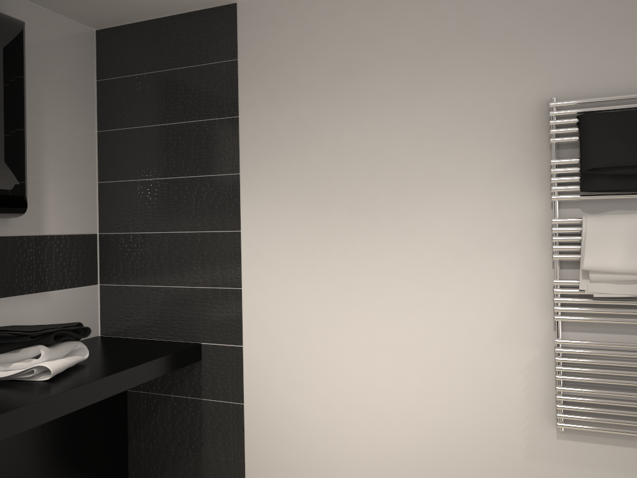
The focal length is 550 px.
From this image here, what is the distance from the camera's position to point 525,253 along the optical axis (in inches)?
86.7

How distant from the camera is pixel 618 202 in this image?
81.9 inches

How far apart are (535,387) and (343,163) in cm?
122

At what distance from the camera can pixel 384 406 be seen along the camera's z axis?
95.2 inches

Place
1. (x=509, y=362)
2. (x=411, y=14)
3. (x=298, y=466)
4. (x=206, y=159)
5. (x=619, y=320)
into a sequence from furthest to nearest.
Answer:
1. (x=206, y=159)
2. (x=298, y=466)
3. (x=411, y=14)
4. (x=509, y=362)
5. (x=619, y=320)

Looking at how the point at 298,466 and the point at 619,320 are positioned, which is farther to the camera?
the point at 298,466

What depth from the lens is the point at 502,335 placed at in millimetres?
2233

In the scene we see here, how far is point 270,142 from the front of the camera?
263 cm

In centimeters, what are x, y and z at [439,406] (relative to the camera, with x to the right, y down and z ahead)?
(51, 78, 233)

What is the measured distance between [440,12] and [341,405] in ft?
5.81

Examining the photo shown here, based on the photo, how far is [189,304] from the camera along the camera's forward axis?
110 inches

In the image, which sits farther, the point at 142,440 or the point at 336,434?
the point at 142,440

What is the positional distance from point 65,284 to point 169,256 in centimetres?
54

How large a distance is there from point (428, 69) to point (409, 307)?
1021mm

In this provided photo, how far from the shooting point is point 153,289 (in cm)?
288

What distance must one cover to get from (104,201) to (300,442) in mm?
1630

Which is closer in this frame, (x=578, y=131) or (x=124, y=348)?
(x=578, y=131)

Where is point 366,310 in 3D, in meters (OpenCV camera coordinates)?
(0.21, 0.40, 2.45)

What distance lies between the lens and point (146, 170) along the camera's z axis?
290 centimetres

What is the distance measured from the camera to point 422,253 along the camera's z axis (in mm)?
2357

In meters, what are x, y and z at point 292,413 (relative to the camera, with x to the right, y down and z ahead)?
(-0.12, 0.90, 2.58)

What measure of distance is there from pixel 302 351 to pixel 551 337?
108cm

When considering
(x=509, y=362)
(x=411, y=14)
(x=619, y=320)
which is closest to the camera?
(x=619, y=320)
